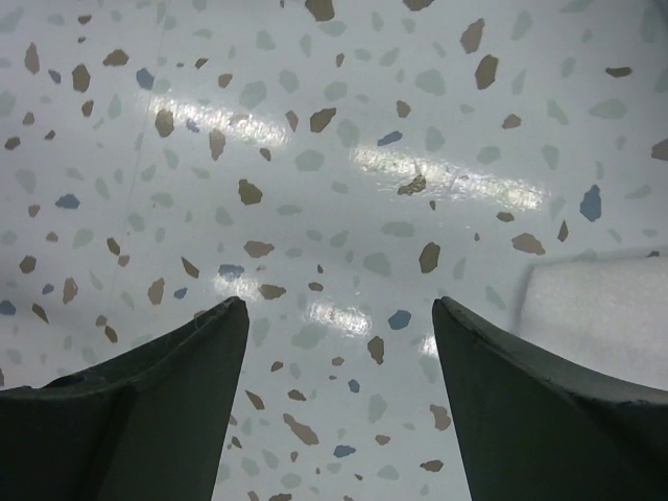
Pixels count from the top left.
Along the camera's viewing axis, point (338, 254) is 0.275 metres out.
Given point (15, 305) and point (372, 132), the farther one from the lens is point (15, 305).
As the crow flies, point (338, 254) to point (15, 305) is 0.259 metres.
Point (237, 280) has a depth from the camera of 0.287 metres.
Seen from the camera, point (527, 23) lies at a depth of 0.243 metres.
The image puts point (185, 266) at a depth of 0.292 metres.
